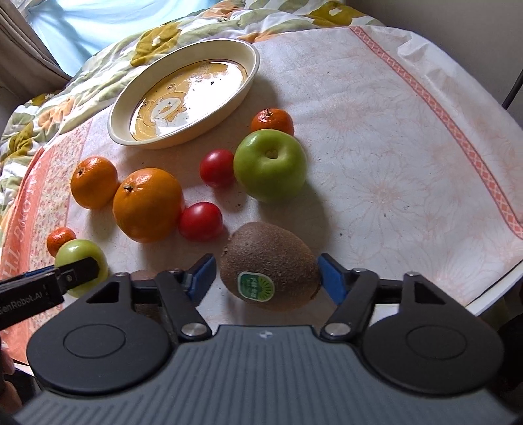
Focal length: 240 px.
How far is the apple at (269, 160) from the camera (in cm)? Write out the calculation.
Real span ≈ 5.0 cm
Endpoints: (269, 129), (269, 202)
Apparent span = 202 - 129 = 73 px
Depth = focal length × real span / apparent span = 240 × 5.0 / 73 = 16.4 cm
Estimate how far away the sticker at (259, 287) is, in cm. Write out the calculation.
Real span ≈ 1.9 cm
Endpoints: (237, 282), (274, 291)
Apparent span = √((274 - 237)² + (291 - 282)²) = 38 px
Depth = focal length × real span / apparent span = 240 × 1.9 / 38 = 12.0 cm
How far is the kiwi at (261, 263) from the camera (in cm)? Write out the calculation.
Real span ≈ 5.4 cm
Endpoints: (225, 248), (319, 289)
Apparent span = √((319 - 225)² + (289 - 248)²) = 103 px
Depth = focal length × real span / apparent span = 240 × 5.4 / 103 = 12.6 cm
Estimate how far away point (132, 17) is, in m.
0.983
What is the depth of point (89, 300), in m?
0.062
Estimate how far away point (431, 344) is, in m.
0.042
